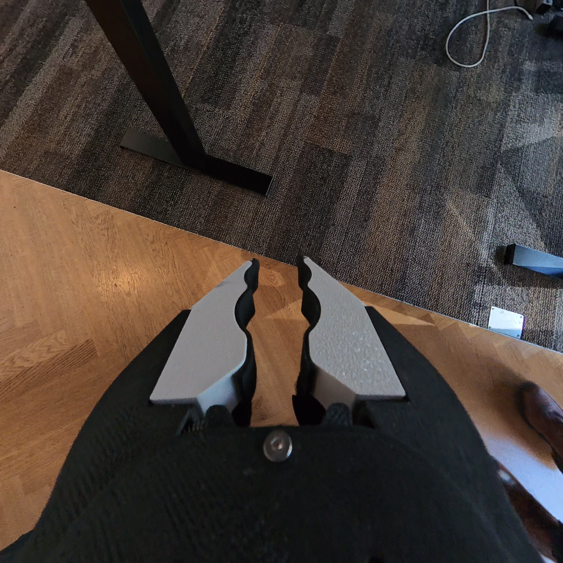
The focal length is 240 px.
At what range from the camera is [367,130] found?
90.7cm

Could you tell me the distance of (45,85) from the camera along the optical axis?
2.962ft

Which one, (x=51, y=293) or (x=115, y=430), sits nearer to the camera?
(x=115, y=430)

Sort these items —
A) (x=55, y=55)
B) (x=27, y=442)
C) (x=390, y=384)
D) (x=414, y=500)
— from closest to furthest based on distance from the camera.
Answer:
(x=414, y=500) < (x=390, y=384) < (x=27, y=442) < (x=55, y=55)

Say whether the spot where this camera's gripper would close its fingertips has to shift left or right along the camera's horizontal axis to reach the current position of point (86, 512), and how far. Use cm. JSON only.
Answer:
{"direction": "left", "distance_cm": 3.3}

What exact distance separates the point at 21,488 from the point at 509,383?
1520 millimetres

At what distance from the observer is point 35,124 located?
876 millimetres

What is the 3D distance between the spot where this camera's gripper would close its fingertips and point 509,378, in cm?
101.6

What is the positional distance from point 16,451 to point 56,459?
0.396ft

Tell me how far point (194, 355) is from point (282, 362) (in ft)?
2.385

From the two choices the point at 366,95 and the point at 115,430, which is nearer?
the point at 115,430

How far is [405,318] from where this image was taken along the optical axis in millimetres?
791

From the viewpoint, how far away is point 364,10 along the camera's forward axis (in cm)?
99.5

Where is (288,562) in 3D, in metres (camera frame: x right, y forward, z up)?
(0.001, 0.037, -0.044)

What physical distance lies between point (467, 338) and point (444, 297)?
15.0cm

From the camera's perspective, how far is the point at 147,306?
2.555 ft

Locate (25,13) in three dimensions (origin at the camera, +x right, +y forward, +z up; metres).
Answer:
(-1.037, 0.955, 1.086)

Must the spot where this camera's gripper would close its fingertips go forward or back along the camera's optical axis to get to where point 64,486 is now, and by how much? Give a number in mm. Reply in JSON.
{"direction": "back", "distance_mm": 105}

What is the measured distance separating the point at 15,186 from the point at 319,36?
129.1 cm

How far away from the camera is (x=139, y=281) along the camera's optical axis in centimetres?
79.1

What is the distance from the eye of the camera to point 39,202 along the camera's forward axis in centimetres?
82.3

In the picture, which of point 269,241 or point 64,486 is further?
point 269,241

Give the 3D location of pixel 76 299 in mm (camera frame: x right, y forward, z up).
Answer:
(-673, 776, -59)

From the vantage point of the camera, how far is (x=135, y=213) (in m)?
0.829

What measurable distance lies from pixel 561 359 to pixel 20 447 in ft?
5.628

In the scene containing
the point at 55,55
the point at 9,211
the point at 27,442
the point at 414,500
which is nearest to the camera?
the point at 414,500

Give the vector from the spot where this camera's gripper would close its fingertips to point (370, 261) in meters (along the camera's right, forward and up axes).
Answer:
(0.312, 0.670, 0.056)
